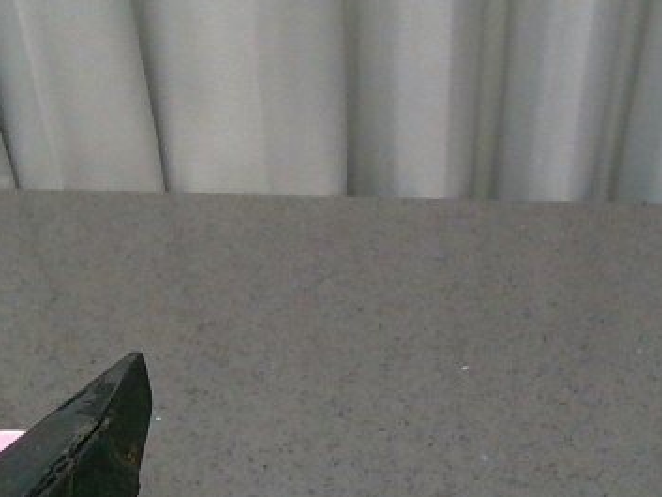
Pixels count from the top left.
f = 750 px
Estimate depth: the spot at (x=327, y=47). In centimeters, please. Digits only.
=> 62.0
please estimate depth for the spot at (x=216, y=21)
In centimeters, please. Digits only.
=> 61.0
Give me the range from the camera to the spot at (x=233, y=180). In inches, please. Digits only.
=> 27.7
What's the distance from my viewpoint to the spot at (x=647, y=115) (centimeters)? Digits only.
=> 67.2
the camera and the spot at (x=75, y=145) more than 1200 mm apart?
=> No.
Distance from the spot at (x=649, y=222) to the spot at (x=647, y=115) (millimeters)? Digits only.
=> 105
